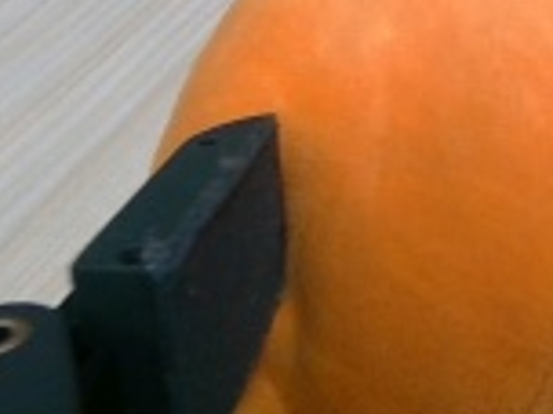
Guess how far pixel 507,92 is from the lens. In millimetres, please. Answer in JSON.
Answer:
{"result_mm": 84}
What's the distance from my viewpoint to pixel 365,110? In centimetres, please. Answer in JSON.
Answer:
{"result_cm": 9}
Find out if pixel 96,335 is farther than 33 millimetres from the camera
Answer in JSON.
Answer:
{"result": true}
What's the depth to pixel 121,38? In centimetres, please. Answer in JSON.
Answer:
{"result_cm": 26}
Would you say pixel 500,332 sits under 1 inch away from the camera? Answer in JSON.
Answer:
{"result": false}
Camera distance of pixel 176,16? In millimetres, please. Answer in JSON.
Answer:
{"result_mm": 262}
